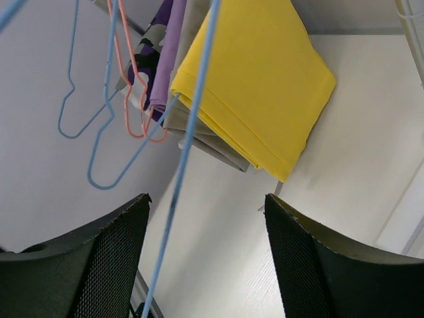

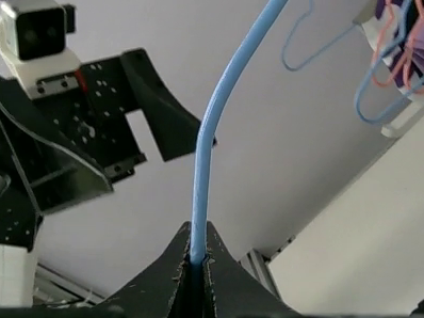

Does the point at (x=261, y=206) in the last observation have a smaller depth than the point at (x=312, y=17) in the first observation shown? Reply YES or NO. NO
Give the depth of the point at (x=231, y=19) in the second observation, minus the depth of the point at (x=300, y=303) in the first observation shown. 615 mm
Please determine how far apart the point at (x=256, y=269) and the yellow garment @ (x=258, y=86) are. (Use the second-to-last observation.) 313 mm
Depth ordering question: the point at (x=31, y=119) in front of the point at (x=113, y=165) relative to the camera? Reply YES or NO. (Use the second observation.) YES
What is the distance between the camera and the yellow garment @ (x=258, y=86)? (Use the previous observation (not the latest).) 361 mm
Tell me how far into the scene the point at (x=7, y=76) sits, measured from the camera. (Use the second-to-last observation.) 503 mm
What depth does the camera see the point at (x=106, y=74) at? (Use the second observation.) 350 mm
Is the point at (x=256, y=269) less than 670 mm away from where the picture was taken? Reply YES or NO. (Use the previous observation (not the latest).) YES
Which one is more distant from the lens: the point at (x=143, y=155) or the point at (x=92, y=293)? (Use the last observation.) The point at (x=92, y=293)
